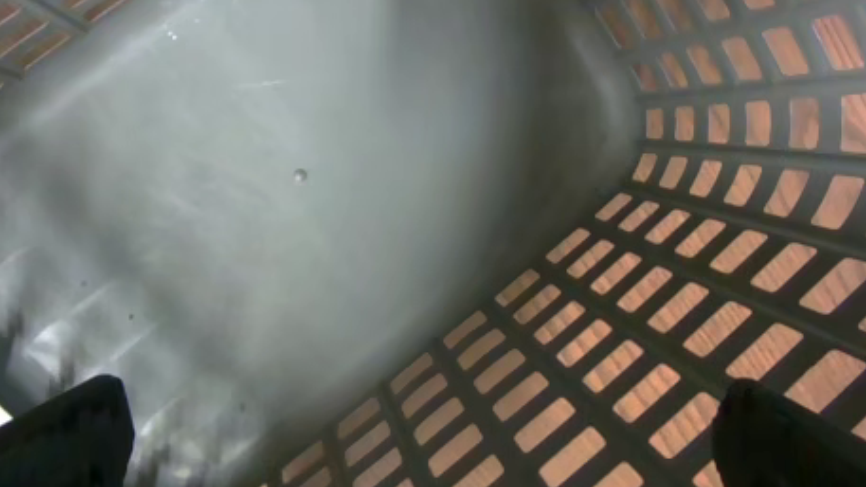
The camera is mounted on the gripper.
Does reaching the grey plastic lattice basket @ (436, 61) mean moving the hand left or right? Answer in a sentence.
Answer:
The grey plastic lattice basket lies to the gripper's right.
